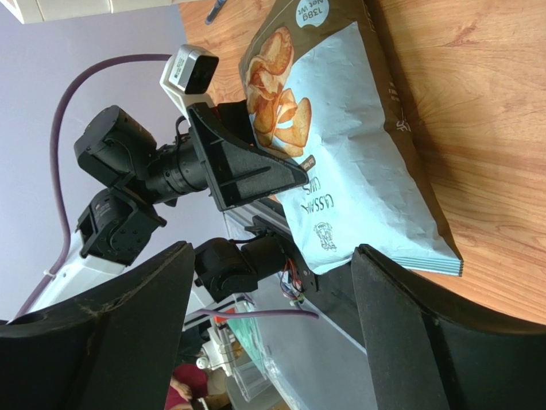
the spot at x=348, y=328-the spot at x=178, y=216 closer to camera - The spot at x=348, y=328.
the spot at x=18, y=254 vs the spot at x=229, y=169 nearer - The spot at x=229, y=169.
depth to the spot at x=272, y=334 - 34.2 inches.
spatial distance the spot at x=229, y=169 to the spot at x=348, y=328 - 11.7 inches.
